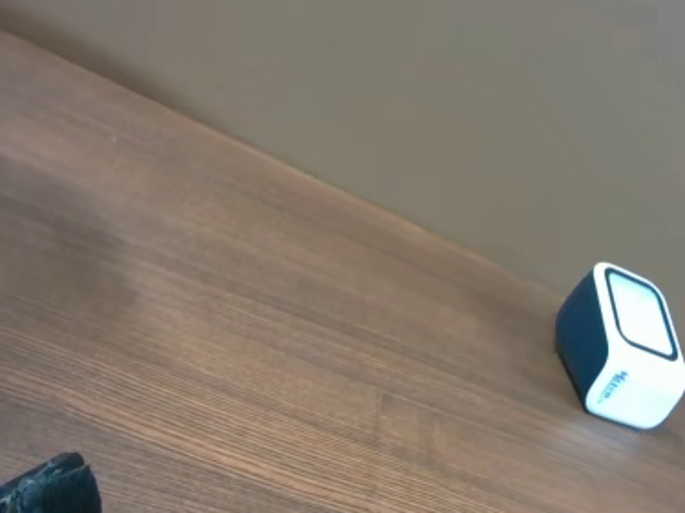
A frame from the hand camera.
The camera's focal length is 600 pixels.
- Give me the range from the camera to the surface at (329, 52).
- The distance between the camera and the surface at (329, 52) comes out to 57.6cm.
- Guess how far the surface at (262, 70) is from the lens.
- In this image, the depth of the surface at (262, 70) is roughly 59.4cm.
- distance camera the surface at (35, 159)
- The distance between the lens and the surface at (35, 159) is 44.6cm.
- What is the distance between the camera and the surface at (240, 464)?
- The distance from the camera to the surface at (240, 464) is 30.1cm.
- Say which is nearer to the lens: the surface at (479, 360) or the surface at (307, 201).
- Between the surface at (479, 360) and the surface at (307, 201), the one more in the foreground is the surface at (479, 360).
